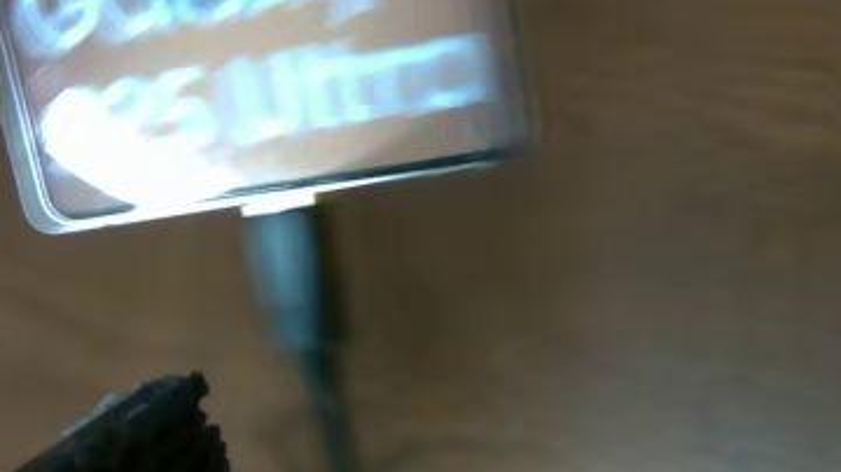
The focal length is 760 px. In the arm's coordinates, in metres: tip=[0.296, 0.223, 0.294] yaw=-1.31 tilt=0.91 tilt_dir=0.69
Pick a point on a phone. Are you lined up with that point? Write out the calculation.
Phone: pixel (244, 36)
Spot straight below the gripper: (832, 444)
Gap right in the picture ≈ -0.031 m
Gap up in the picture ≈ 0.053 m
Picture right, in the arm's axes = (cos(yaw), sin(yaw)) = (cos(-1.31), sin(-1.31)) = (0.258, -0.966)
Picture up, in the arm's axes = (-sin(yaw), cos(yaw)) = (0.966, 0.258)
Move = gap right × picture right + gap up × picture up = -0.031 × (0.258, -0.966) + 0.053 × (0.966, 0.258) = (0.043, 0.044) m
Target = tip + move = (0.296, 0.223) + (0.043, 0.044) = (0.339, 0.267) m
Length of the move = √(0.043² + 0.044²) = 0.062 m
Lined up (within 0.02 m)? 0.062 ≥ 0.02, so no
